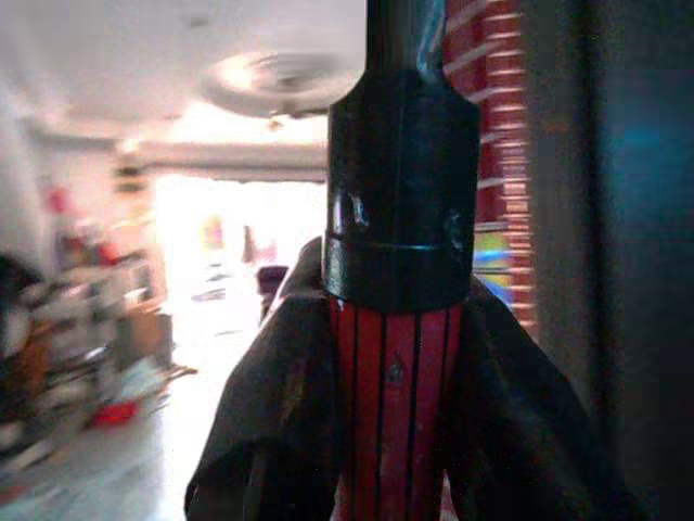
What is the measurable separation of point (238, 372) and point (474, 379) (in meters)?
0.035

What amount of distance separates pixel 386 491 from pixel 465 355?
2.5 cm

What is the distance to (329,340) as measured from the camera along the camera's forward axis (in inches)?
2.64

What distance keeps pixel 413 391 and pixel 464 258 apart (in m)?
0.021

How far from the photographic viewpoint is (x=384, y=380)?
6.4 cm

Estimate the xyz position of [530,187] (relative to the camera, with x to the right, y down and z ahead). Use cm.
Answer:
(19.6, -8.0, 48.2)

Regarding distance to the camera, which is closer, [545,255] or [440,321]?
[440,321]

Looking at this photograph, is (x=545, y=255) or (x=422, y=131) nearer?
(x=422, y=131)

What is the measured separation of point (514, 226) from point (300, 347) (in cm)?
46.3

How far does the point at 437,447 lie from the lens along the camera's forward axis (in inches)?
2.86

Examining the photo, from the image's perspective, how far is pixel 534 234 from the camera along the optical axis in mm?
476

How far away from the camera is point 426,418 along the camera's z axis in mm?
69

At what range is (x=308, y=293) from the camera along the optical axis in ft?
0.239

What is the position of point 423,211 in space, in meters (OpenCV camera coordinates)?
(0.010, -0.007, 0.060)

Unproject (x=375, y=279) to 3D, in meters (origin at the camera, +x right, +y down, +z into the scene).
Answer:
(0.004, 0.003, 0.062)

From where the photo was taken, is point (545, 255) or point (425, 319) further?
point (545, 255)

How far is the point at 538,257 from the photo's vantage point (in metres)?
0.474

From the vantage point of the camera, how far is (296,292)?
75 mm

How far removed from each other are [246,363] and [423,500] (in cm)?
3.6

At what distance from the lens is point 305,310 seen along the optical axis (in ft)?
0.228
